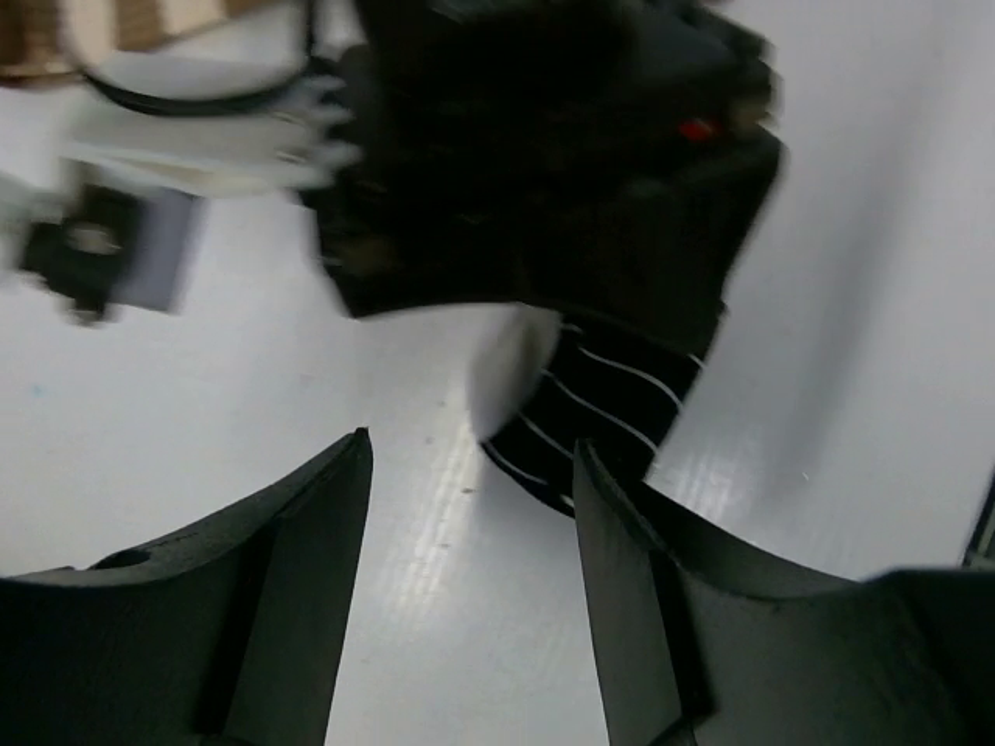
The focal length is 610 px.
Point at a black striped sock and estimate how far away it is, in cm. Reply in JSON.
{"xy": [613, 389], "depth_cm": 20.1}
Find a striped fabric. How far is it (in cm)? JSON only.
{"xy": [104, 27], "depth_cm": 24.4}
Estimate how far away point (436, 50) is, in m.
0.11
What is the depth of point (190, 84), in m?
0.13
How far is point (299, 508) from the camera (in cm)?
9.7
